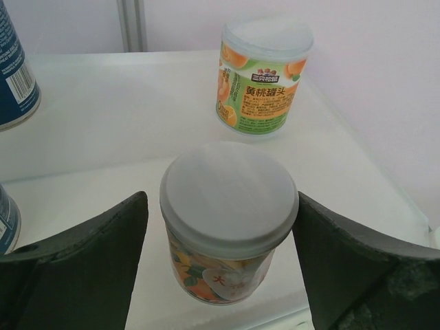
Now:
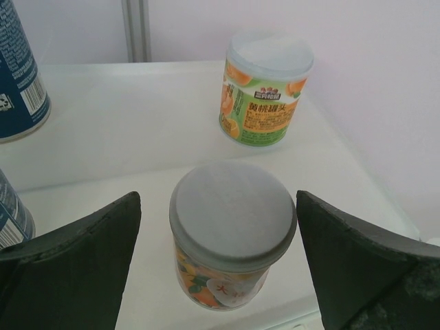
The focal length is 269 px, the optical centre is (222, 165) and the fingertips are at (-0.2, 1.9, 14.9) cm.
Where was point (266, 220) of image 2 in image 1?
[265, 202]
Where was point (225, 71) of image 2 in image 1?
[221, 55]
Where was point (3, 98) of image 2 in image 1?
out of view
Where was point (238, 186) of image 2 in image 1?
[235, 167]
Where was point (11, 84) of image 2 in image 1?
out of view
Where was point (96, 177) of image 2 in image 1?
[85, 167]
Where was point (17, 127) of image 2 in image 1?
[3, 116]
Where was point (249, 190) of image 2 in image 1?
[247, 171]
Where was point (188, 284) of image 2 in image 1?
[183, 276]
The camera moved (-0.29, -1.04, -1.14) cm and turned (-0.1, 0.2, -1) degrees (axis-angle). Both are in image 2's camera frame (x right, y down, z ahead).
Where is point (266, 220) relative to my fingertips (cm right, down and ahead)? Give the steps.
In image 1: (265, 202)
Lens distortion: small
With the camera's turn undone = (265, 202) rotated by (0.1, -0.2, 1) degrees = (263, 202)
Shift in y = 202 - 220 = -18 px
Pixels from centre = 202 - 165 = 37 px
Depth = (focal length * move down - pixels from centre * move ahead) / shift = (269 * (-1.04) - 37 * (-1.14)) / (-18) = (-279.76 - (-42.18)) / (-18) = -237.58 / (-18) = 13.2 cm
Right of the camera = (x - centre x) * depth / focal length = (266 - 222) * 13.2 / 269 = 2.2 cm
Down from the camera = (y - centre y) * depth / focal length = (220 - 165) * 13.2 / 269 = 2.7 cm
Offset = (right, down, depth) - fingertips = (2.2, 2.7, 13.2) - (-0.2, 1.9, 14.9) = (2.4, 0.8, -1.7) cm
Is that point where the fingertips would close? maybe
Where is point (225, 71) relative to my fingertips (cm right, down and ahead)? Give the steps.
In image 1: (221, 55)
Lens distortion: small
With the camera's turn undone = (221, 55) rotated by (0.1, -0.2, 1) degrees = (222, 54)
Shift in y = 54 - 71 = -17 px
Pixels from centre = 54 - 165 = -111 px
Depth = (focal length * move down - pixels from centre * move ahead) / shift = (269 * (-1.04) - (-111) * (-1.14)) / (-17) = (-279.76 - 126.54) / (-17) = -406.3 / (-17) = 23.9 cm
Right of the camera = (x - centre x) * depth / focal length = (225 - 222) * 23.9 / 269 = 0.3 cm
Down from the camera = (y - centre y) * depth / focal length = (71 - 165) * 23.9 / 269 = -8.4 cm
Offset = (right, down, depth) - fingertips = (0.3, -8.4, 23.9) - (-0.2, 1.9, 14.9) = (0.5, -10.3, 9.0) cm
Is that point where the fingertips would close? no
